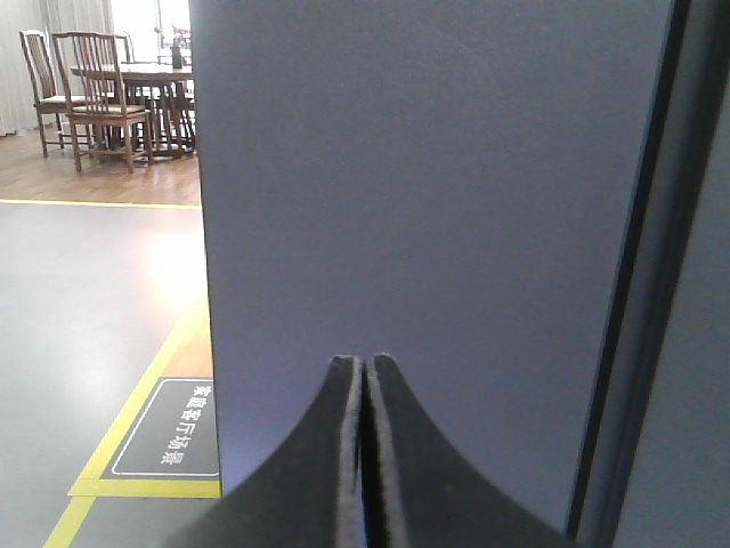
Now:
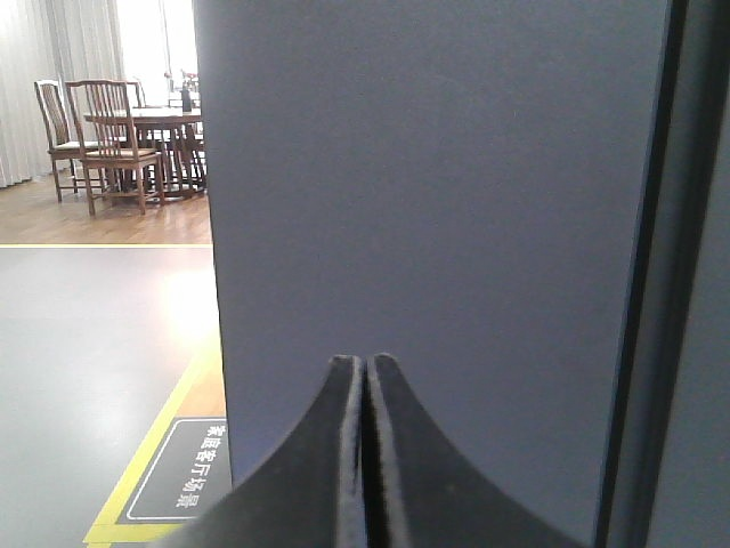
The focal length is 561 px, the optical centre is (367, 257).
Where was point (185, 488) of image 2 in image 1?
[170, 445]
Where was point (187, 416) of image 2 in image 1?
[173, 375]
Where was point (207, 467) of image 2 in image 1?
[192, 426]
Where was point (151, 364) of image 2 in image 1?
[137, 324]
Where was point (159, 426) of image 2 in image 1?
[144, 385]
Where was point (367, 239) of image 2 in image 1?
[360, 202]
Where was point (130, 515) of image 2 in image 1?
[115, 470]
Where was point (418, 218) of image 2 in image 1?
[412, 183]
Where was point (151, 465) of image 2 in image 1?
[136, 422]
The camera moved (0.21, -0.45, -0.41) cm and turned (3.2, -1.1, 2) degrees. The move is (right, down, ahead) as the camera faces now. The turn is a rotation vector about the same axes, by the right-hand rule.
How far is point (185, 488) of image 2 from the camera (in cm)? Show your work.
Match in image 1: (170, 445)
Lens distortion: small
Without the rotation = (170, 445) rotated by (-3.2, 1.1, -2) degrees = (185, 486)
Shift in y = 486 − 488 = -2 px, too small to triangulate
Estimated depth ≈ 139.0 cm
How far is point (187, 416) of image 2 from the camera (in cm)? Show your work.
Match in image 1: (173, 375)
Lens distortion: small
Without the rotation = (173, 375) rotated by (-3.2, 1.1, -2) degrees = (187, 414)
Shift in y = 414 − 416 = -2 px, too small to triangulate
Estimated depth ≈ 167.2 cm
